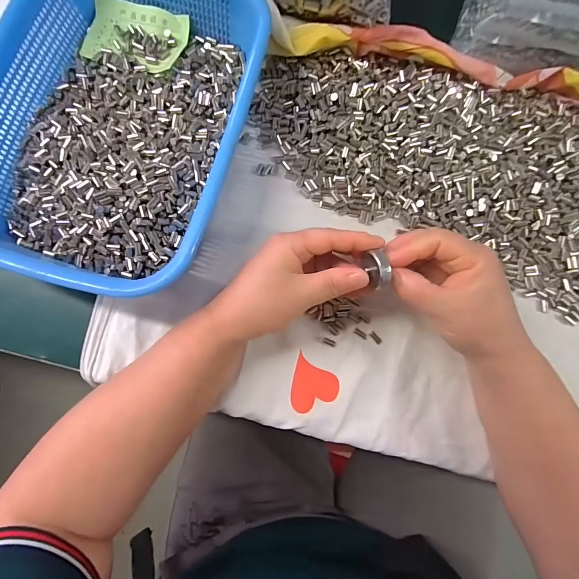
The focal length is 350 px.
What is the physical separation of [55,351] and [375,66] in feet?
1.308

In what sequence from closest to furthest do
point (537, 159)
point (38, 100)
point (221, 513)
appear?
point (38, 100), point (537, 159), point (221, 513)

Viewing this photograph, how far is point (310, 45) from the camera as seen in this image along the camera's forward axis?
1.017ft

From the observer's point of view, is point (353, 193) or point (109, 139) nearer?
point (109, 139)

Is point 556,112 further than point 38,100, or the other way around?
point 556,112

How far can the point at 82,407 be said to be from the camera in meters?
0.244

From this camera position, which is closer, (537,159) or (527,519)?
(527,519)

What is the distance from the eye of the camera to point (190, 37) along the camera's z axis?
318 millimetres

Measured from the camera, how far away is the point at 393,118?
32.6cm

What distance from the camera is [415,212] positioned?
1.097 ft

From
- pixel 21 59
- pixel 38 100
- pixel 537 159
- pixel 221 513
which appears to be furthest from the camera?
pixel 221 513

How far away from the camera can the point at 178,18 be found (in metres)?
0.312

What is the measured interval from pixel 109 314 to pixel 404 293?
24.2cm

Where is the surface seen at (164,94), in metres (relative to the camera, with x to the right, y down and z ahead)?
(-0.117, -0.182, 0.302)

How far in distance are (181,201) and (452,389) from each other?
283mm

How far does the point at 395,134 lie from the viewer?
327 millimetres

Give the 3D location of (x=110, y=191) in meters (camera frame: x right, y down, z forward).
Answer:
(-0.146, -0.080, 0.266)

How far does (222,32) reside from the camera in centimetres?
31.7

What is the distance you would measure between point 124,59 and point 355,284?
0.301 meters

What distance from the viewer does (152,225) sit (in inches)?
10.94

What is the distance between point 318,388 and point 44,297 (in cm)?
24.9

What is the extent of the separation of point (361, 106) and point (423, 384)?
0.862ft

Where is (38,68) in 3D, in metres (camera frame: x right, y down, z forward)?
(-0.224, -0.197, 0.279)
